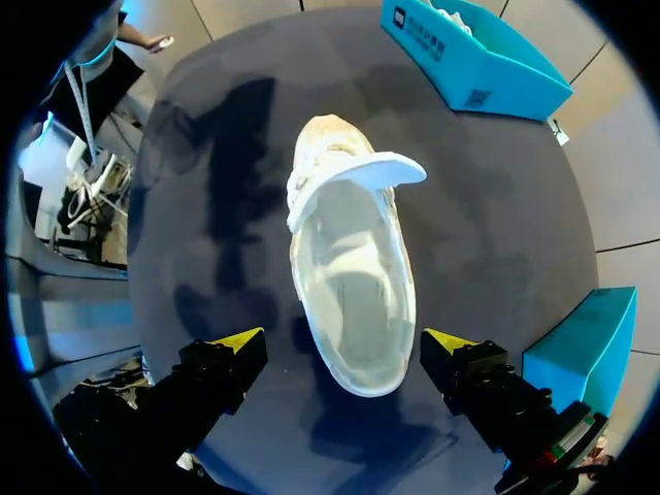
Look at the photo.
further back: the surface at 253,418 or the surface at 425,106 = the surface at 425,106
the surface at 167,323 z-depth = 0.246 metres
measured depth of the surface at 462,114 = 0.272 metres
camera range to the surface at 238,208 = 0.261 metres
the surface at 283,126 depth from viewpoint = 0.274 metres
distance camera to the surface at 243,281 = 0.251 metres
